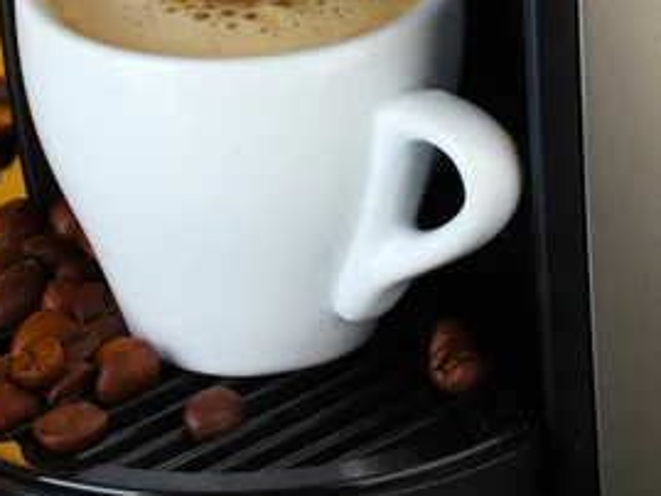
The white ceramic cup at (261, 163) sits 60.4 cm from the camera.
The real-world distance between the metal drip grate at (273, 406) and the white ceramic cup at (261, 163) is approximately 4.2 cm.
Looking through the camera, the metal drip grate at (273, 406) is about 62.3 cm away.
